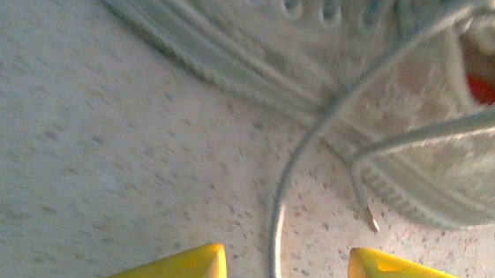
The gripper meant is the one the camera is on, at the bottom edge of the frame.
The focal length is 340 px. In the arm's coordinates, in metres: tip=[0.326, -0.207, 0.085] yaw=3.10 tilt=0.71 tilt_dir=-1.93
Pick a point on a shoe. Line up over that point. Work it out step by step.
Shoe: at (391, 60)
Spot straight below the gripper: (247, 241)
Gap right in the image ~ 0.043 m
Gap up in the image ~ 0.070 m
Image right, in the arm's axes = (cos(yaw), sin(yaw)) = (cos(3.10), sin(3.10)) = (-0.999, 0.042)
Image up, in the arm's axes = (-sin(yaw), cos(yaw)) = (-0.042, -0.999)
Move = gap right * image right + gap up * image up = 0.043 * (-0.999, 0.042) + 0.070 * (-0.042, -0.999) = (-0.046, -0.068) m
Target = tip + move = (0.326, -0.207) + (-0.046, -0.068) = (0.280, -0.275) m
Distance to move = sqrt((-0.046)**2 + (-0.068)**2) = 0.082 m
Already lined up (within 0.02 m)? 0.082 >= 0.02, so no
